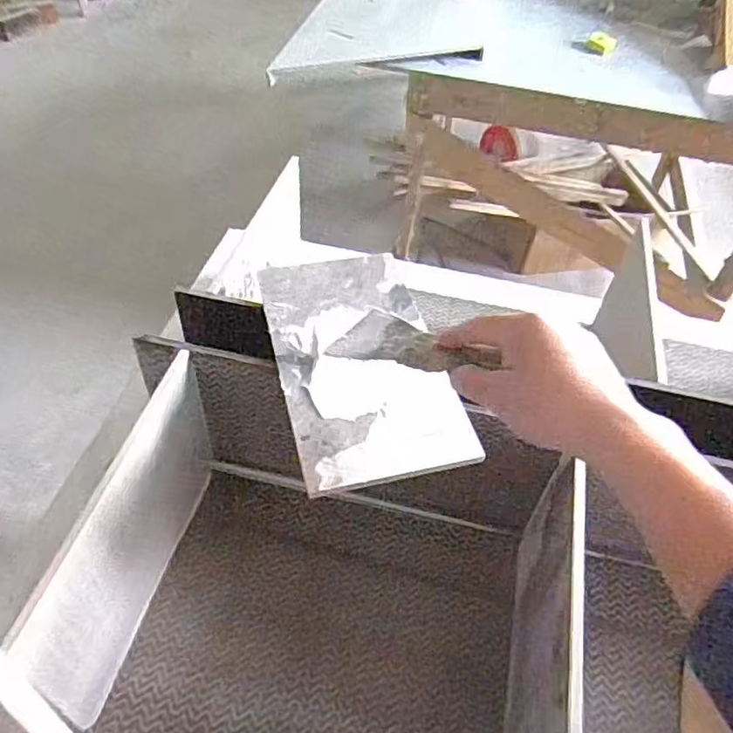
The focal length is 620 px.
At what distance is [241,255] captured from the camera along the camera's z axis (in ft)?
2.32

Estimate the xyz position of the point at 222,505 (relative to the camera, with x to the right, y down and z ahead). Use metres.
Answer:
(-0.158, 0.153, 0.684)

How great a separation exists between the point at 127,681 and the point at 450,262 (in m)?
1.96

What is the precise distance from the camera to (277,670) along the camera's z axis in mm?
588

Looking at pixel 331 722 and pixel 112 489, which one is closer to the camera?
pixel 112 489

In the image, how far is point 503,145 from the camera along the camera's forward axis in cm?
260.1

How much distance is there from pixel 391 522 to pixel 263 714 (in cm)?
22.8

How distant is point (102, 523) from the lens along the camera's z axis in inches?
19.29

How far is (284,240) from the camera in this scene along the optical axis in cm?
85.0

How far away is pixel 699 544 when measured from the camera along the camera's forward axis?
1.070 ft

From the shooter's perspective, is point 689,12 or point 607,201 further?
point 607,201

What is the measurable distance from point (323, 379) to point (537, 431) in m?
0.23

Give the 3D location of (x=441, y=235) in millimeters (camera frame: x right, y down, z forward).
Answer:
(276, -481, 2274)

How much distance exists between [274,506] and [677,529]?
0.45m

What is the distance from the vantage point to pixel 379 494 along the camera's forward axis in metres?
0.71

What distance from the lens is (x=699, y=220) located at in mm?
2222

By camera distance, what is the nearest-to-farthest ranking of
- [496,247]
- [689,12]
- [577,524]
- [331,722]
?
[577,524]
[331,722]
[689,12]
[496,247]

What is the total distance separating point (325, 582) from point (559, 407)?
36.9 centimetres

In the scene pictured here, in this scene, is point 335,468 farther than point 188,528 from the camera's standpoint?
No

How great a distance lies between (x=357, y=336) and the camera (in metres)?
0.54

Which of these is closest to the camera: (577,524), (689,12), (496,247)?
(577,524)

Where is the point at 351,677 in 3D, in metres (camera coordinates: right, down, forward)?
(-0.014, 0.295, 0.588)

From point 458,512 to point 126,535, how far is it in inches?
13.96
